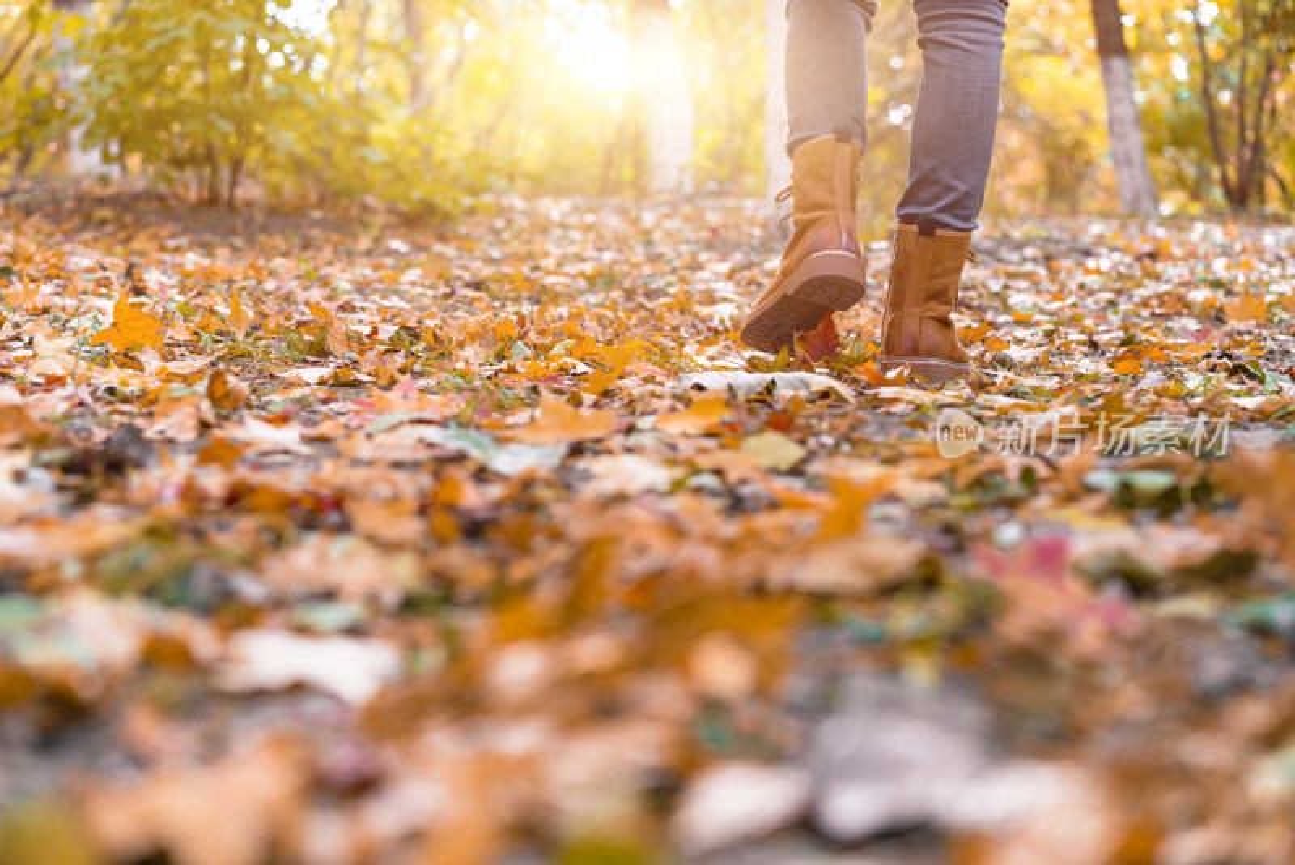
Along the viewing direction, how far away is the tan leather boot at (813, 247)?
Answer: about 150.1cm
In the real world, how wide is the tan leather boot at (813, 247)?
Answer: about 8.6cm
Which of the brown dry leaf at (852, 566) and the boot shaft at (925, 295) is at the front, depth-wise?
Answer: the brown dry leaf
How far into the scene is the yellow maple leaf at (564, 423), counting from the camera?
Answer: about 115.7cm
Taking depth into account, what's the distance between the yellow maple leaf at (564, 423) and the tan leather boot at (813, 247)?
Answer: about 47.5cm
